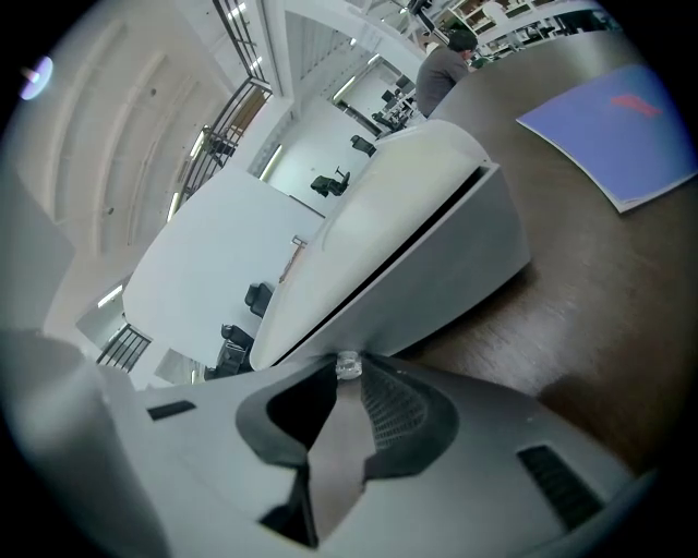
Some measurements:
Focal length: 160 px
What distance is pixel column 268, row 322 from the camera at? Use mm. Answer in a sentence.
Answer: Pixel column 268, row 322 appears at a camera distance of 199 mm.
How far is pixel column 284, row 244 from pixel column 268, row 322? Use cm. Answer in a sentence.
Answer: Going straight from pixel column 284, row 244 to pixel column 268, row 322 covers 222.6 cm.
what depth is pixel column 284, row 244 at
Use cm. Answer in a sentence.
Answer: The camera sees pixel column 284, row 244 at a depth of 220.7 cm.
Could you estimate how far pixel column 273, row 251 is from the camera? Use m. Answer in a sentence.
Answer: Measured from the camera, pixel column 273, row 251 is 2.206 m away.
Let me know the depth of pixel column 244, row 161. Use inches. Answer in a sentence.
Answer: The distance from the camera to pixel column 244, row 161 is 106.1 in.
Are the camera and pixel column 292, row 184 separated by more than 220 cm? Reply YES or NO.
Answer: YES
